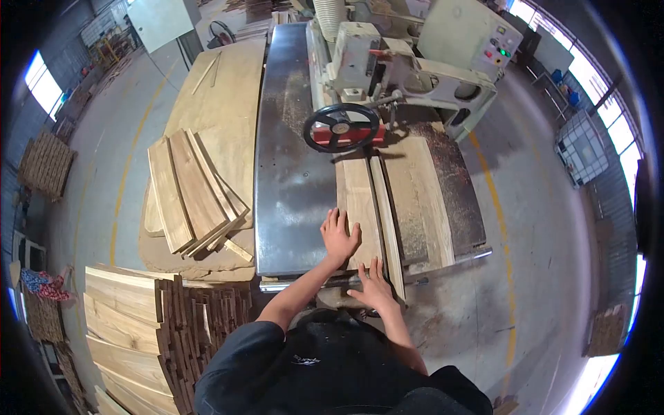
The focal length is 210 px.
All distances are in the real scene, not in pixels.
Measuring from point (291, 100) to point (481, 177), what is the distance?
81.85 inches

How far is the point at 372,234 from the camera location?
672 mm

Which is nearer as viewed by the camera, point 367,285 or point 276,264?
point 367,285

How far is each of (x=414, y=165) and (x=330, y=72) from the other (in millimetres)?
463

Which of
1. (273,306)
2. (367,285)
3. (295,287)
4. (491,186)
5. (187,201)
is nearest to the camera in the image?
(273,306)

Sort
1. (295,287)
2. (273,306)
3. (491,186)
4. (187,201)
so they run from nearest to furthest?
(273,306) < (295,287) < (187,201) < (491,186)

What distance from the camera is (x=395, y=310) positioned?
468 mm

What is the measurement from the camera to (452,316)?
1364mm

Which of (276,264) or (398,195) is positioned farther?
(398,195)

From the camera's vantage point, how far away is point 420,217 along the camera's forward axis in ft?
2.332

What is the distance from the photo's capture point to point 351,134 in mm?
722

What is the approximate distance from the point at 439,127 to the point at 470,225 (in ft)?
1.571

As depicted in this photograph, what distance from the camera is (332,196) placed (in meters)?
0.730

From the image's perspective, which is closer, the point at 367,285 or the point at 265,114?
the point at 367,285

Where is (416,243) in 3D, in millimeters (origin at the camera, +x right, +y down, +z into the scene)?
(307, 121, 687)

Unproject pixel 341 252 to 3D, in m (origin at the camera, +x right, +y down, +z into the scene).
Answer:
(0.040, 0.129, 0.616)

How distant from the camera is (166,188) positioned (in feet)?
2.035

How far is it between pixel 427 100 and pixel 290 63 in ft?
2.485

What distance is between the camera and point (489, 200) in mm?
1781

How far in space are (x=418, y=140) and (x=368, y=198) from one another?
0.363 m

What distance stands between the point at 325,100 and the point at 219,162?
0.485 m

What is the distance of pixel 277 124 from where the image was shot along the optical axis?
0.819 meters

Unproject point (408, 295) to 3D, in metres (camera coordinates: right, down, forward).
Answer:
(0.611, 0.662, 1.432)
